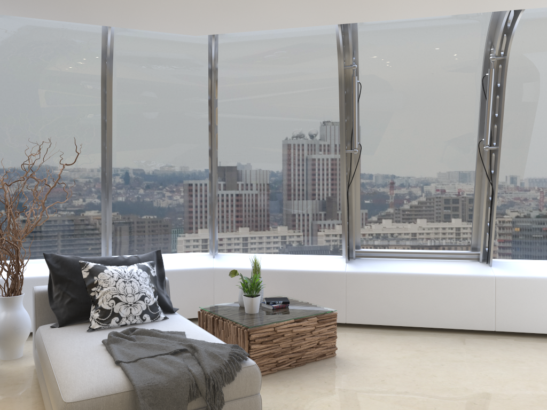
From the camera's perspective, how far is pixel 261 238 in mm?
5928

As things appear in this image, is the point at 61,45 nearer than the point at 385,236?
Yes

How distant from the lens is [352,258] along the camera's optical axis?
5576mm

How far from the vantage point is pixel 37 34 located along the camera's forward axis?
4.62 m

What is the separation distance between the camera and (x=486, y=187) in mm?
4971

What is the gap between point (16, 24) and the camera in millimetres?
4492

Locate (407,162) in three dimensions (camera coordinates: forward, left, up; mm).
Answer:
(5285, -1493, 474)

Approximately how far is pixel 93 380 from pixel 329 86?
12.5 ft

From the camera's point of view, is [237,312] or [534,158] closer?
[237,312]

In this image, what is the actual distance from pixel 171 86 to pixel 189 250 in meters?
2.03

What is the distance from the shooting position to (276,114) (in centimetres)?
542

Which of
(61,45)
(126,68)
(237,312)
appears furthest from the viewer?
(126,68)

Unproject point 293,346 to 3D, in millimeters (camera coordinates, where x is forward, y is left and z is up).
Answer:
(4012, -170, -1201)

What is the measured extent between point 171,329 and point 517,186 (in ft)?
12.8

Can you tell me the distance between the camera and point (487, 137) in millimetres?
4754

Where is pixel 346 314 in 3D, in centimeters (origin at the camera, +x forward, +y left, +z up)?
(526, -81, -121)

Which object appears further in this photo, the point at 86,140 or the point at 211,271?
the point at 211,271

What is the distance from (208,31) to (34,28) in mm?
1790

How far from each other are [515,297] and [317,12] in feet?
11.4

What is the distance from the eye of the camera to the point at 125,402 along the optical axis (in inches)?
99.8

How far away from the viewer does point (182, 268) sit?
5.48m

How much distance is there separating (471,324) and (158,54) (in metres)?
4.38

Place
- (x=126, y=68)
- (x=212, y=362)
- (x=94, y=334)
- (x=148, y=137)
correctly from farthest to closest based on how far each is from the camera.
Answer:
1. (x=148, y=137)
2. (x=126, y=68)
3. (x=94, y=334)
4. (x=212, y=362)
